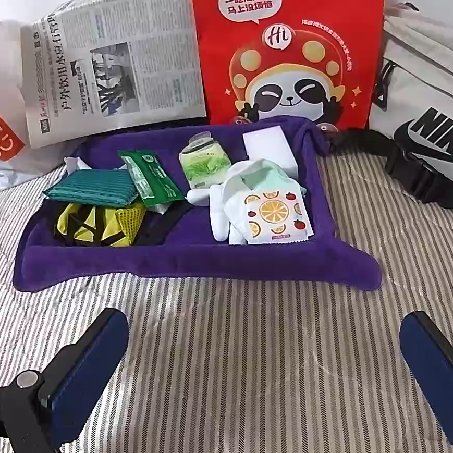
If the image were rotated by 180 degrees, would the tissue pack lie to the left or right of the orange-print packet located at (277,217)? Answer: right
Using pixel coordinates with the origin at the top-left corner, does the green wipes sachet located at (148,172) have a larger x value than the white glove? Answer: no
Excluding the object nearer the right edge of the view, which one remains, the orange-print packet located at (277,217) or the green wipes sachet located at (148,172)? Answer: the green wipes sachet
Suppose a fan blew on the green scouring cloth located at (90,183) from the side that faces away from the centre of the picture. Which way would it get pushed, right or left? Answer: right
